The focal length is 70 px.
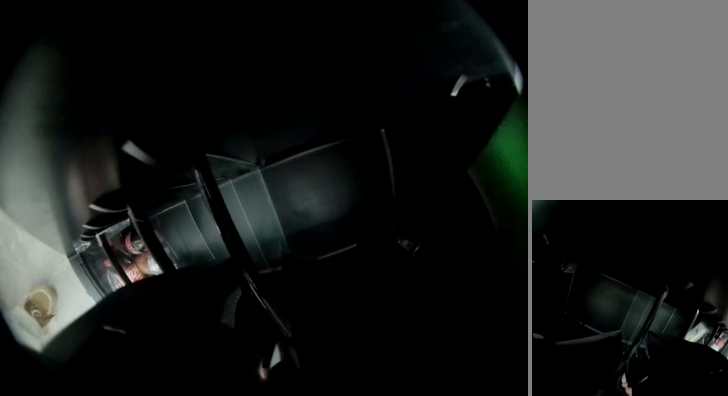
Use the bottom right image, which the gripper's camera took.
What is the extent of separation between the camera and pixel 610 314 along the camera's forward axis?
30.2 centimetres

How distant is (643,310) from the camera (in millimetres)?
294

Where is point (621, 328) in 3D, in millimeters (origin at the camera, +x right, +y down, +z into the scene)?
(-41, 151, 313)

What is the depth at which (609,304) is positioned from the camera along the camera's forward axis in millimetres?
295

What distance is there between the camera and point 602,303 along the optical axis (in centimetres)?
29.4

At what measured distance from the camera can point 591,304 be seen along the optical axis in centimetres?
29.4

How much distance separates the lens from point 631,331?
0.31 m

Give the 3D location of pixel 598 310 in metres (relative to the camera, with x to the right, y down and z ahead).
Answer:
(-0.146, 0.056, 0.298)

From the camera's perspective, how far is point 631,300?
0.967ft

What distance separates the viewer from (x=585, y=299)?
0.955ft

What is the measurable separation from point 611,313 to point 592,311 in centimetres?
9.8

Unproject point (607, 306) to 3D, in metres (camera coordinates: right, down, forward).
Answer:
(-0.101, 0.036, 0.296)

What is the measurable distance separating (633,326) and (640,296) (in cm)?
14.7

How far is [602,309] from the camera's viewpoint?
0.976 feet
